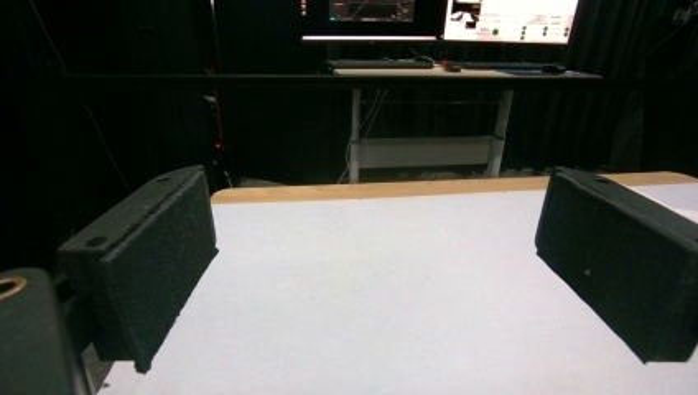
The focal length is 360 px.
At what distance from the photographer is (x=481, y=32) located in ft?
5.18

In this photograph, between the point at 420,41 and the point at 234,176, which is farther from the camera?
the point at 234,176

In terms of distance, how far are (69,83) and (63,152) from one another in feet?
0.67

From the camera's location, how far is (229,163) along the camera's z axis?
2154 mm

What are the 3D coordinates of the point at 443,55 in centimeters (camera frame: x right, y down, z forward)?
(50.4, -76.4, 190.5)

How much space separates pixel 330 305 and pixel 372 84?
93.9 centimetres

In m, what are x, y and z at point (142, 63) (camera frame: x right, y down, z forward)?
(-0.716, -0.466, 1.228)

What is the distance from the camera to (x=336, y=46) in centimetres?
174.0

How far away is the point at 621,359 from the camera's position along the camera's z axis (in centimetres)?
23.4

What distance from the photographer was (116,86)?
1.04m

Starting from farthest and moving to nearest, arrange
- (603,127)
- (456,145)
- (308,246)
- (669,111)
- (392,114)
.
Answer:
(603,127) → (392,114) → (456,145) → (669,111) → (308,246)

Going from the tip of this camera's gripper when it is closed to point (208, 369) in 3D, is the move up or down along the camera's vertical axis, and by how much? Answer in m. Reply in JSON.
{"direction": "down", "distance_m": 0.106}

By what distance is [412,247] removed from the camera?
0.36 metres

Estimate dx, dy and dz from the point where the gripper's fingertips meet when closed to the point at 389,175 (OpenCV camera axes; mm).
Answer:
(232, -139, 2062)

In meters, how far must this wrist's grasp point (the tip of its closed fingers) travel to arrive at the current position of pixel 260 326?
0.19

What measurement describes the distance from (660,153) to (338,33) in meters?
1.26

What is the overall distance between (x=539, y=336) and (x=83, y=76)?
128.2 cm

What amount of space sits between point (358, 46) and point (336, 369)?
173.8 centimetres

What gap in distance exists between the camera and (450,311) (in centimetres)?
27.5

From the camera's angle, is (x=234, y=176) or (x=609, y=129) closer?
(x=234, y=176)

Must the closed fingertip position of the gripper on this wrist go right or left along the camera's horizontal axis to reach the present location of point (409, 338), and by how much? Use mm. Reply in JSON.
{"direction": "right", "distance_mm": 32}

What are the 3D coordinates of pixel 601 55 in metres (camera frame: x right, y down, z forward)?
(1.602, -0.907, 2.250)

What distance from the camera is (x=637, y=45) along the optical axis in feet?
7.33

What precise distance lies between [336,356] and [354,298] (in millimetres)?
59

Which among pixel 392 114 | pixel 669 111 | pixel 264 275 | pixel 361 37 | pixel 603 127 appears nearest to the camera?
pixel 264 275

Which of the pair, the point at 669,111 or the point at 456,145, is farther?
the point at 456,145

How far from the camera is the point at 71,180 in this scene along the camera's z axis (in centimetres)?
110.2
